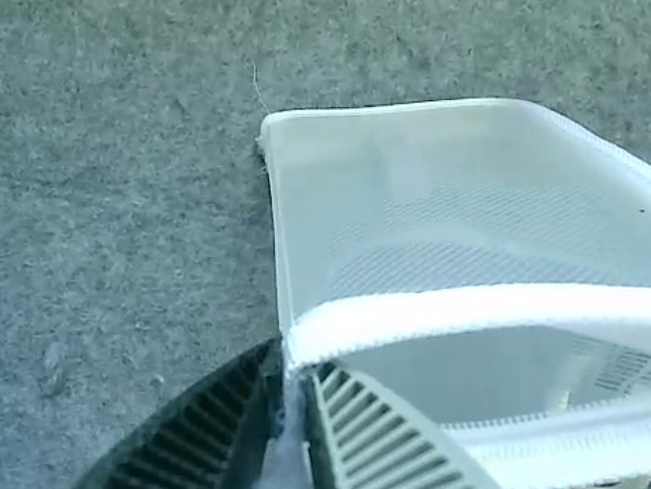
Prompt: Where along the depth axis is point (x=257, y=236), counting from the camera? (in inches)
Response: 11.9in or so.

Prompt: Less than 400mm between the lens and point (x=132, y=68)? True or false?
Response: true

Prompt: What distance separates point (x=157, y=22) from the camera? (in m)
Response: About 0.310m from the camera.

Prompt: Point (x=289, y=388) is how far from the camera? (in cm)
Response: Depth: 12.6cm.

